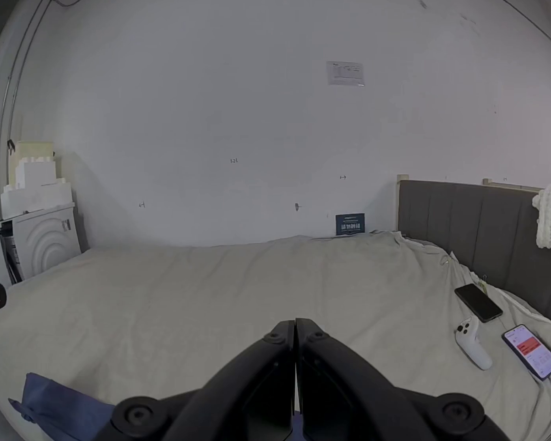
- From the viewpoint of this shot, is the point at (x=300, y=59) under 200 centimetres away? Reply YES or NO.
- YES
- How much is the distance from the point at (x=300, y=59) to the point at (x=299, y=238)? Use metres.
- I get 1.052 metres.
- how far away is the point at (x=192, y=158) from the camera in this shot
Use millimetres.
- 1232 millimetres from the camera.
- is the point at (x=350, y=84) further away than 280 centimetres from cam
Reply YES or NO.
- NO
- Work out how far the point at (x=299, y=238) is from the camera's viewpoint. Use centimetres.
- 121.6 centimetres.
